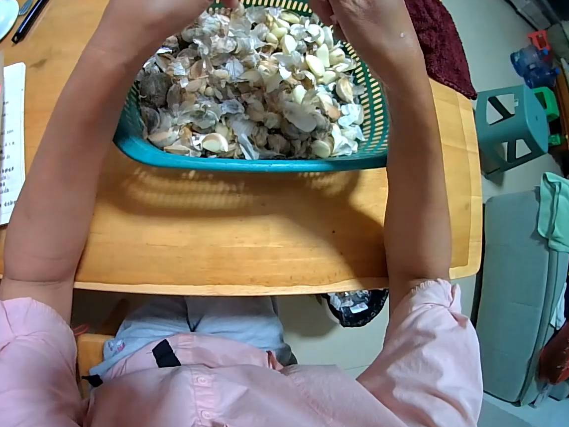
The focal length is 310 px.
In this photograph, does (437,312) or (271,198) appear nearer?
(437,312)

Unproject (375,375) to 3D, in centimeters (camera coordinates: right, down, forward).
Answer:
(9.7, 15.8, 26.6)

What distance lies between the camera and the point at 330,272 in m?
0.355

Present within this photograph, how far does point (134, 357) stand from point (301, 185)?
35.2 centimetres

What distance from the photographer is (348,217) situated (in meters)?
0.366

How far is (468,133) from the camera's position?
0.447 meters

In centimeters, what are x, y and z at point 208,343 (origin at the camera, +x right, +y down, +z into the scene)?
(-11.0, 20.0, 43.2)

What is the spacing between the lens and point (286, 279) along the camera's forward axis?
0.340 meters

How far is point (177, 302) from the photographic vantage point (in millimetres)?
509

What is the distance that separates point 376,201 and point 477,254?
0.795 ft

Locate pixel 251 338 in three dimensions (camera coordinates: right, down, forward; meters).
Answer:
(-0.050, 0.211, 0.486)

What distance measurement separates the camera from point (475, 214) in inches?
17.54

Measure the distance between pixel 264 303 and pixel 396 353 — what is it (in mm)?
278

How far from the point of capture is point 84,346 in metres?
0.519

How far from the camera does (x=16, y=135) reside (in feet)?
0.784

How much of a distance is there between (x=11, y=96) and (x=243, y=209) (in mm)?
318

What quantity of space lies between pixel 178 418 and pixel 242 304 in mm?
260

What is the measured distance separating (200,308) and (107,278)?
21.4cm

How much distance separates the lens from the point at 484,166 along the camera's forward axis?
4.654ft
